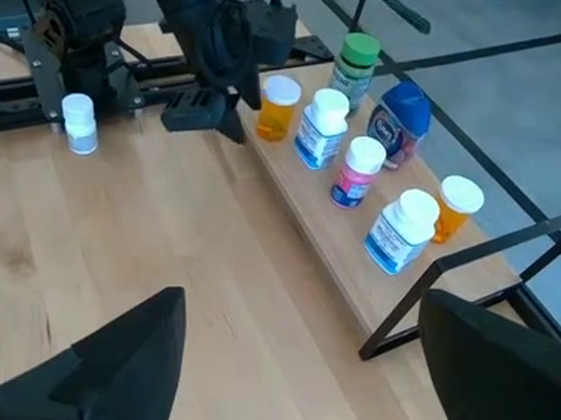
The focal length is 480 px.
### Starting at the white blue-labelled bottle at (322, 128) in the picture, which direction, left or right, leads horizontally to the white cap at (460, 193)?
Right.

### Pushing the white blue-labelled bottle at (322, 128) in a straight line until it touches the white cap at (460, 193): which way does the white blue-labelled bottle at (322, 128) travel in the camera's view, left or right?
Right.

